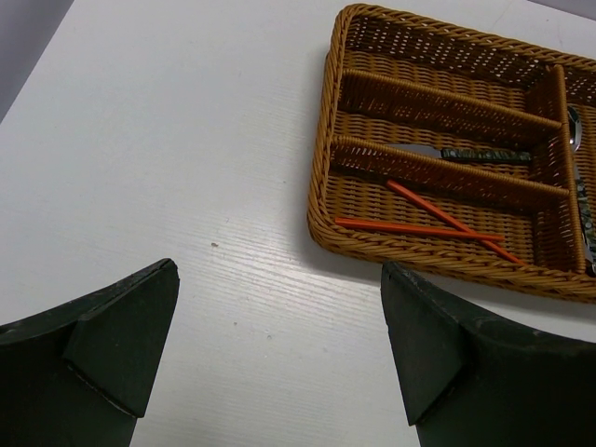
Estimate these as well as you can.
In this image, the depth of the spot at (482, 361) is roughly 2.7 inches.
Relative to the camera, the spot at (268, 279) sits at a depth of 14.3 inches.
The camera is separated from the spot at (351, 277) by 14.7 inches.
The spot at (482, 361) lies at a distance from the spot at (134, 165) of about 15.1 inches.
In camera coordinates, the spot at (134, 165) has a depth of 15.1 inches.
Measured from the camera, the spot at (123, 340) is 4.0 inches away.
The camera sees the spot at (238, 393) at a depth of 12.9 inches.
